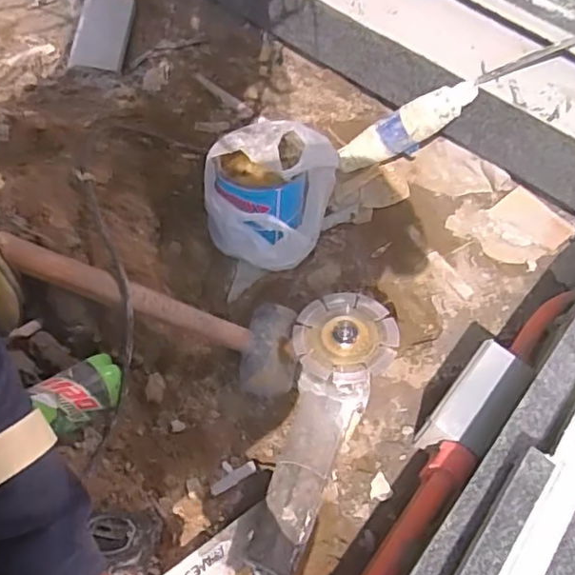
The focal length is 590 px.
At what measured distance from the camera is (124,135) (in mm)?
758

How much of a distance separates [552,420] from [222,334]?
1.081ft

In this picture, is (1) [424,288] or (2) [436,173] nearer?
(1) [424,288]

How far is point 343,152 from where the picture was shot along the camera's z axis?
820 mm

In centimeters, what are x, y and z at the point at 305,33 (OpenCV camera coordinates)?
(2.5, -37.1, 86.8)

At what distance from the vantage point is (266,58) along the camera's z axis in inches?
37.39

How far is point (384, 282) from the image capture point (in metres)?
0.77

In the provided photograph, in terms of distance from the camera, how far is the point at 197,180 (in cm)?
80.2

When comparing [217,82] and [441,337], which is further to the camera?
[217,82]

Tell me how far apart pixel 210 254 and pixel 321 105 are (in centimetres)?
33.1

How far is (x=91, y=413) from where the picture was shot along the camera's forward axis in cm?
58.5

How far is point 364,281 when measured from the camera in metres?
0.77

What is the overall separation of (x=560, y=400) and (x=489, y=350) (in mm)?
106

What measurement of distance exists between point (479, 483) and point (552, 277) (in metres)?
0.39

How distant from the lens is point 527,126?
72.6cm

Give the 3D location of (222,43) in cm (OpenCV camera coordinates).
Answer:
(-10.7, -39.7, 96.0)

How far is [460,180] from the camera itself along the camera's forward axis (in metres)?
0.86

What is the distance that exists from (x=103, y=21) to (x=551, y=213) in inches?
30.21

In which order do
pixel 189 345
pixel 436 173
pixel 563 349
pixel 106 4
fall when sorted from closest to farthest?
pixel 563 349 < pixel 189 345 < pixel 436 173 < pixel 106 4

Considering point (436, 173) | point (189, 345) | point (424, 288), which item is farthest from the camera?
point (436, 173)

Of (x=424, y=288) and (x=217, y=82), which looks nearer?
(x=424, y=288)

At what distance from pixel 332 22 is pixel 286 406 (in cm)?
52.8

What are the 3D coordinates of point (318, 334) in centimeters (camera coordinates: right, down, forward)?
(3.2, 5.0, 61.5)
